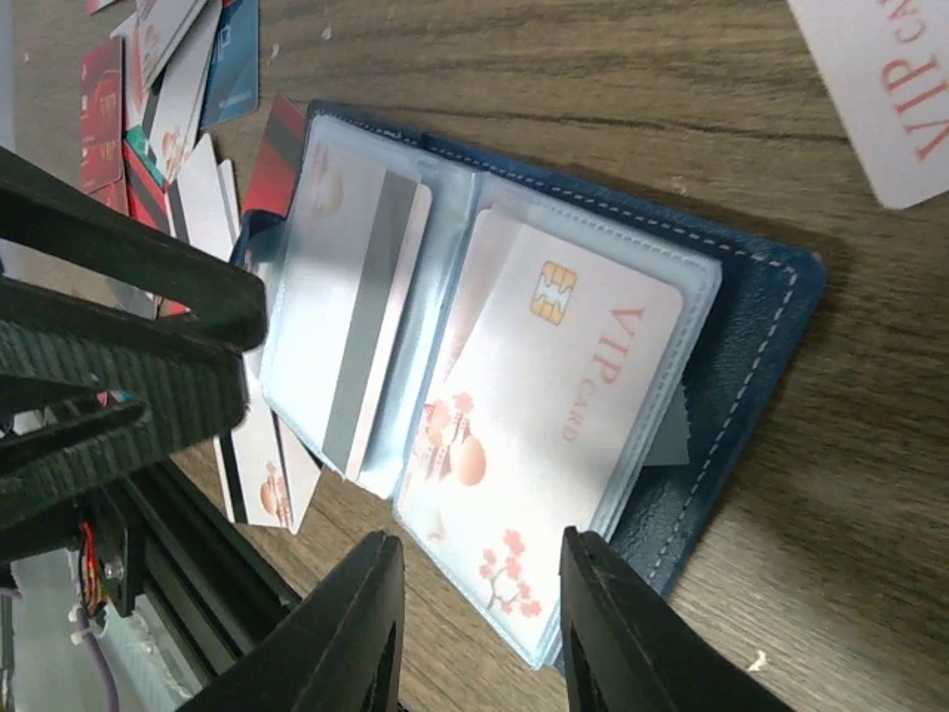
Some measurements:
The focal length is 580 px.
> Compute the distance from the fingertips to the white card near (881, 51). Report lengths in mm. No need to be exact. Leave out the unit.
102
